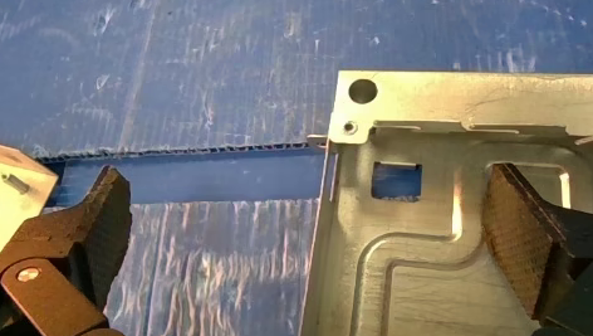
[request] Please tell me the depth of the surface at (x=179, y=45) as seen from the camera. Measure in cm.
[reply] Maybe 20.9 cm.
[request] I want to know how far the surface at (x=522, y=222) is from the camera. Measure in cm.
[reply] It's 13.0 cm away.
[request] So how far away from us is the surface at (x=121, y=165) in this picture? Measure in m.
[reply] Looks like 0.190 m.
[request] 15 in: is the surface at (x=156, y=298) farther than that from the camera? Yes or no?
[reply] No.
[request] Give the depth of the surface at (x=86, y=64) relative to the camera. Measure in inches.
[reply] The surface at (x=86, y=64) sits about 8.4 in away.
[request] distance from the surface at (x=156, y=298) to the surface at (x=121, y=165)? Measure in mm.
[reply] I'd say 51 mm.
